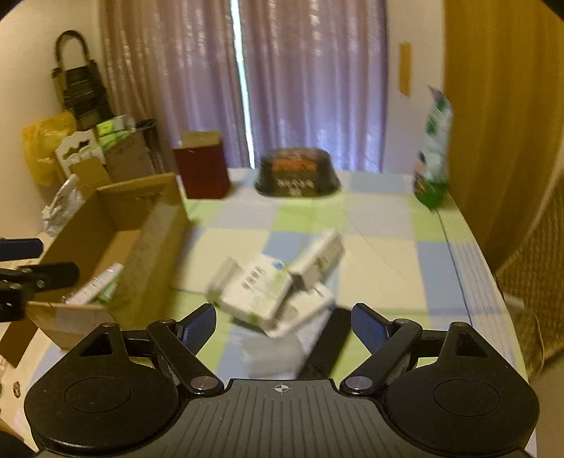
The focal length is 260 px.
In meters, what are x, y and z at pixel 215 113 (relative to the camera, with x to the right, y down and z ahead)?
(-0.414, -0.826, 1.486)

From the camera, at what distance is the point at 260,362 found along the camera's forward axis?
0.317 m

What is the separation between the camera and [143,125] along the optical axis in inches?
59.64

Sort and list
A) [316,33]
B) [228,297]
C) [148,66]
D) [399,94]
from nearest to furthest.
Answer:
[228,297], [399,94], [316,33], [148,66]

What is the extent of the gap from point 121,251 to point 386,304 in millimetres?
544

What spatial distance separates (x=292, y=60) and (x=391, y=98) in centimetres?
58.1

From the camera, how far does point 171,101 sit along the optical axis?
1.430 m

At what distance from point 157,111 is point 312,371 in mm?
1880

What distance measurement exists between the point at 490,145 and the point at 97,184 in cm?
157.7

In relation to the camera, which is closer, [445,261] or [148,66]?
[445,261]

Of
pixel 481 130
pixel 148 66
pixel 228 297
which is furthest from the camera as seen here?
pixel 148 66

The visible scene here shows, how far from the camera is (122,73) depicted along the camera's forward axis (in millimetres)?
1347

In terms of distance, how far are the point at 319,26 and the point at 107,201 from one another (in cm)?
133.0

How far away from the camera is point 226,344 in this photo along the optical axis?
13.60 inches

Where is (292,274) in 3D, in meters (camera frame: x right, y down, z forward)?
(0.016, 0.045, 0.386)

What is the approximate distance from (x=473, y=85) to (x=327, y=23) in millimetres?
962

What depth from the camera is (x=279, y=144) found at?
5.115 feet

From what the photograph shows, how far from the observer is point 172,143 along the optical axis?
1.642 metres

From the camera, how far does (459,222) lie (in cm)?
50.3

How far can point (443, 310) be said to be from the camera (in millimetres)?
348

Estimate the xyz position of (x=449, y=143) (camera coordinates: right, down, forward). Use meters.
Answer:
(0.484, -0.287, 0.602)

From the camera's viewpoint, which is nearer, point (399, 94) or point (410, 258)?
point (410, 258)

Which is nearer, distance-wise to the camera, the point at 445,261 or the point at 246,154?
the point at 445,261
